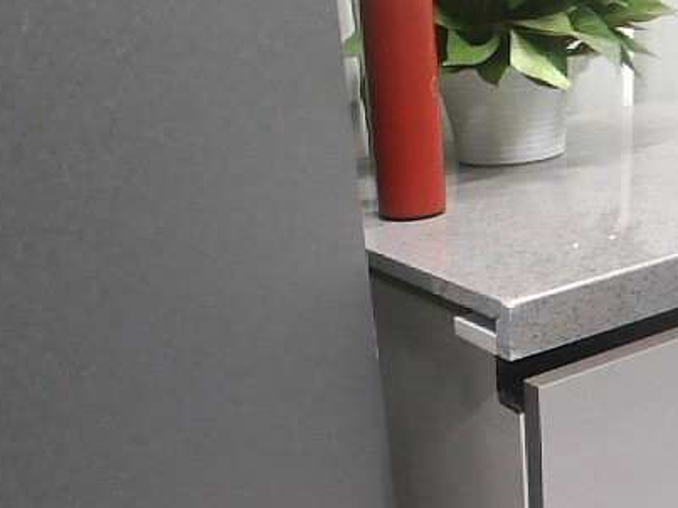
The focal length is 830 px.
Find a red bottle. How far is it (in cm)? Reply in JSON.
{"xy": [404, 115], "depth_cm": 79.9}
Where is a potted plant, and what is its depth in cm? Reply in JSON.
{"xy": [508, 118], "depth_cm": 97.6}
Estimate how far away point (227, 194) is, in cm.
46.2
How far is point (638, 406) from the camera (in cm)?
68.6
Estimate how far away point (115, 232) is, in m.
0.42
